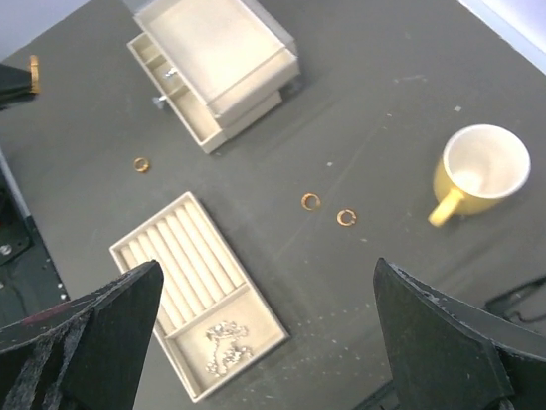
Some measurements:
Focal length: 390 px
Operator: Checking: how far is the point at (151, 308) from my camera right now? [centimetres]
Robot: 13.6
Operator: How much distance separates the camera from the point at (174, 4)? [centimetres]
Robot: 59.9
Operator: What distance separates the point at (426, 130) from the point at (408, 233)? [centimetres]
Robot: 14.4
Operator: How far do you reckon the point at (49, 45) is from the point at (174, 4)? [centimetres]
Robot: 25.9
Operator: Give me the range from the camera to the point at (408, 233). [centimetres]
Robot: 48.6
Operator: Okay, the point at (416, 138) versus the point at (49, 45): which one's closer to the camera?
Robot: point at (416, 138)
Operator: depth of the point at (426, 130)
[centimetres]
Robot: 52.2
